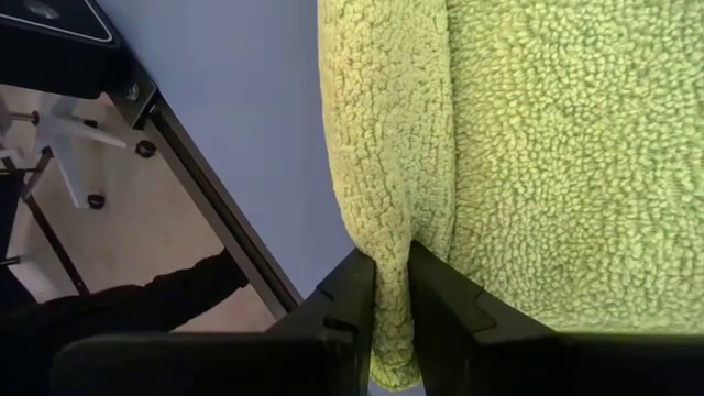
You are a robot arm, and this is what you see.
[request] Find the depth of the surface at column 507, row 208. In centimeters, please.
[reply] 10
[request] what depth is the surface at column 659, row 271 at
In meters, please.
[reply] 0.09
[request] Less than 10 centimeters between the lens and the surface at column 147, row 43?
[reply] no
